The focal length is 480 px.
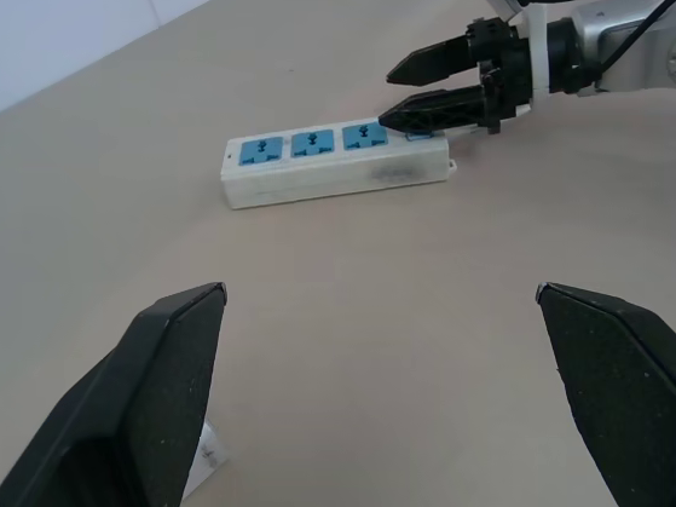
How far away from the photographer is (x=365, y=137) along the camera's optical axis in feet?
1.23

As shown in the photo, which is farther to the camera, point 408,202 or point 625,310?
point 408,202

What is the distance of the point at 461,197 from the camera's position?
1.167 feet

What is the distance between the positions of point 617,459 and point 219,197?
1.186 ft

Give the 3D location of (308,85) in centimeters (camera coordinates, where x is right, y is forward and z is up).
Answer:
(-3.0, 50.5, 17.7)

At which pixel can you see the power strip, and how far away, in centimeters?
(331,165), 36.1 centimeters

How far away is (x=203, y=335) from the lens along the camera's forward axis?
0.09 m

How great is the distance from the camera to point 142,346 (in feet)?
0.23

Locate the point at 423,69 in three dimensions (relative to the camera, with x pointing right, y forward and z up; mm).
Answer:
(72, 404, 155)

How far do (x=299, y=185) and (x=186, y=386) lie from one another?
0.995ft

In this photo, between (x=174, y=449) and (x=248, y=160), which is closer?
(x=174, y=449)

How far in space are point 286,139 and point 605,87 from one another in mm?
237

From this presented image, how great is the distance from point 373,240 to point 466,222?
0.219 ft

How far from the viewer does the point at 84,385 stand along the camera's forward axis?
0.06 m

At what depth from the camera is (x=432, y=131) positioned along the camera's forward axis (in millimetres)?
360

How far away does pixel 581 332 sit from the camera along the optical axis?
8.6cm

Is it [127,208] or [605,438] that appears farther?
[127,208]

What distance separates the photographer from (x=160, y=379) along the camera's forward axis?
0.220 ft
